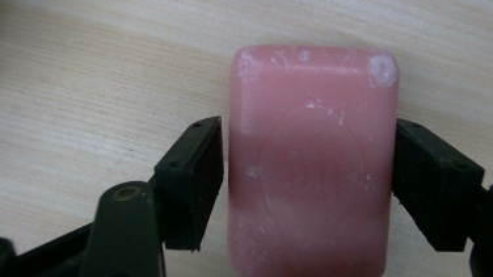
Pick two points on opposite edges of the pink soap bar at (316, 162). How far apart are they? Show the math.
Real span ≈ 4.6 cm
Endpoints: (229, 160), (390, 164)
Span in pixels = √((390 - 229)² + (164 - 160)²) = 161 px
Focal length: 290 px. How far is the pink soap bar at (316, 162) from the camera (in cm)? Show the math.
Distance = focal length × real span / span in pixels = 290 × 4.6 / 161 = 8.3 cm
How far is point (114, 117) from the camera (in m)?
0.117
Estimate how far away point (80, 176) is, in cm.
11.9
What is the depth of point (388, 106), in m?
0.078
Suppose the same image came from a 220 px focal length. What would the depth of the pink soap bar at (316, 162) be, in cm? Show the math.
Distance = focal length × real span / span in pixels = 220 × 4.6 / 161 = 6.3 cm
